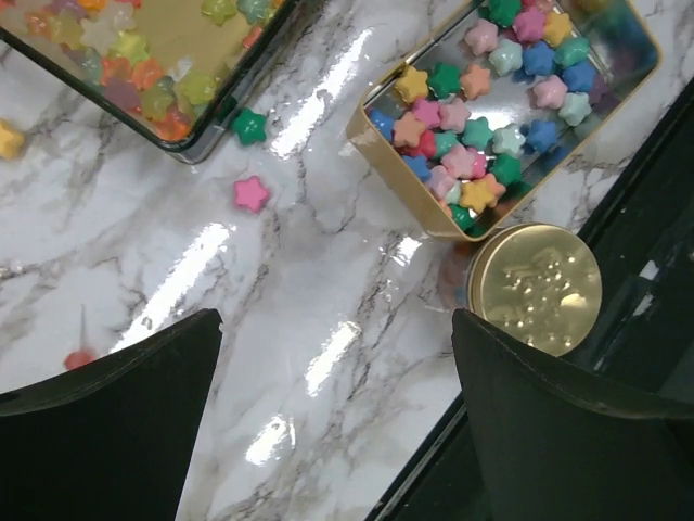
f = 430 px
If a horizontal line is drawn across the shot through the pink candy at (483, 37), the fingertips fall below it.
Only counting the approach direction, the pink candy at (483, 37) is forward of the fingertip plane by 23 cm.
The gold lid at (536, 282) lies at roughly 25 cm from the camera.
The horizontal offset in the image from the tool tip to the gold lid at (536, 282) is 12 cm to the right.
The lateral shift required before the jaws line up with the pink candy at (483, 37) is 10 cm to the right.
